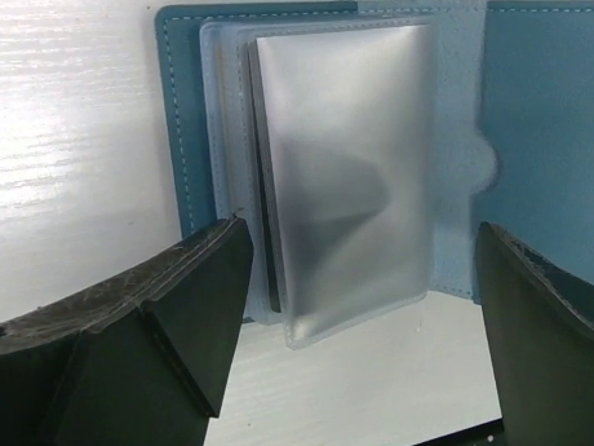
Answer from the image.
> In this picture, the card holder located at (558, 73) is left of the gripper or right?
right
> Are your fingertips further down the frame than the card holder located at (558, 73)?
yes
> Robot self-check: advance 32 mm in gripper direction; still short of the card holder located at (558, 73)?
yes
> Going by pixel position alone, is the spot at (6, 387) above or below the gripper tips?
below
